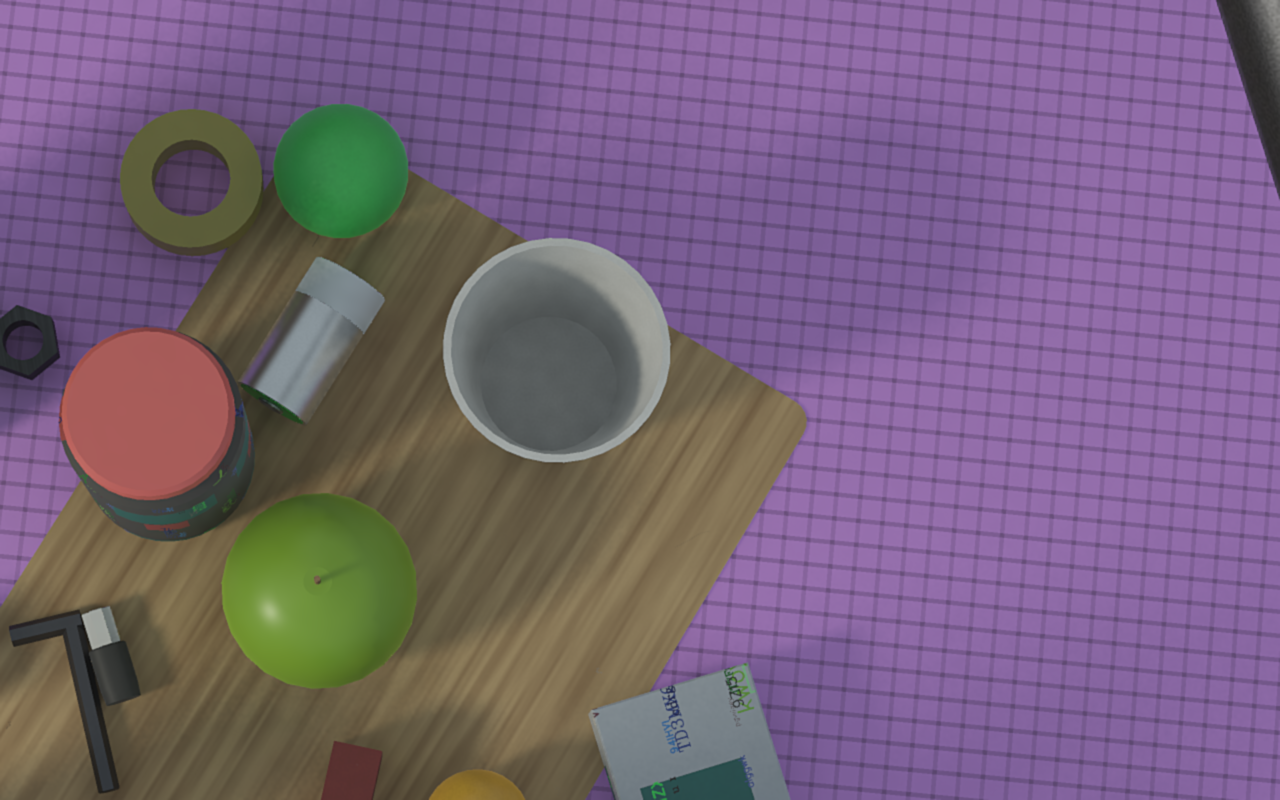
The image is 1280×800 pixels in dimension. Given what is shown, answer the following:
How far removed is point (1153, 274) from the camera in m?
1.540

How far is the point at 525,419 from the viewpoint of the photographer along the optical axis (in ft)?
4.950

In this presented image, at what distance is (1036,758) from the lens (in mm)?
1505

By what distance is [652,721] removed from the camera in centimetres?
146.8

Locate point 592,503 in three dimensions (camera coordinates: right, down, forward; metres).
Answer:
(-0.020, 0.043, 1.509)

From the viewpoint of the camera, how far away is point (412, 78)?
153.3 cm

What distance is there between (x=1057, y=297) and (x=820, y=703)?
198 millimetres

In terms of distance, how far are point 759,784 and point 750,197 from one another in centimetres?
24.7

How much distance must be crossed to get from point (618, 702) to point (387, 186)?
0.227 meters

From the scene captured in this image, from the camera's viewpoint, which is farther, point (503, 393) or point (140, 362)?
point (503, 393)

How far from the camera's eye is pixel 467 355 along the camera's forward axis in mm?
1470

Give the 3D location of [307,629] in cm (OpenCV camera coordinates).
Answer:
(-12.9, 8.9, 142.6)

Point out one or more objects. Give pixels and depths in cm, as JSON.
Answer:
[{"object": "cup", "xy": [556, 350], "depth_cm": 151.4}, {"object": "plug", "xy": [110, 658], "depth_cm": 147.4}]

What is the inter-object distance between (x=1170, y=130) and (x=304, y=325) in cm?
37.5

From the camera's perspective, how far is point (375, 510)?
146.1cm

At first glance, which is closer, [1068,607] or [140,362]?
[140,362]

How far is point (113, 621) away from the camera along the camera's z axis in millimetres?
1480
